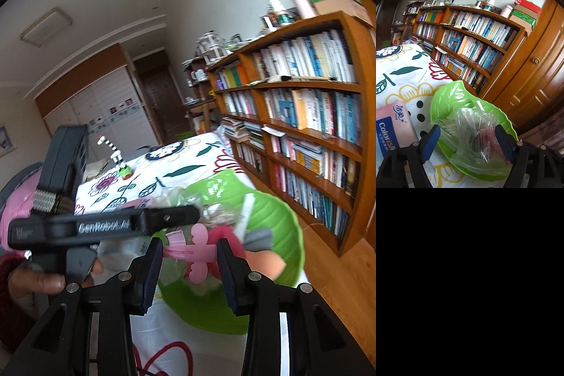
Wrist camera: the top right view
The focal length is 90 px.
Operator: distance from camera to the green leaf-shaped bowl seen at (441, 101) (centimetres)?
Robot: 17.1 centimetres
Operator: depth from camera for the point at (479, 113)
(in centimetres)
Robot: 14.0 centimetres
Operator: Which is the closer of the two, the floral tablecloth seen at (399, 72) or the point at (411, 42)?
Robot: the floral tablecloth seen at (399, 72)
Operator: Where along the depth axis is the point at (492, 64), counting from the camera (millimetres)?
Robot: 755 millimetres
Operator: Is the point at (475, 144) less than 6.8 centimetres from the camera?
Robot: no
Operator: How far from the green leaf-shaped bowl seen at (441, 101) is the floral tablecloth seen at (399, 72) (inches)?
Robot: 7.2 inches
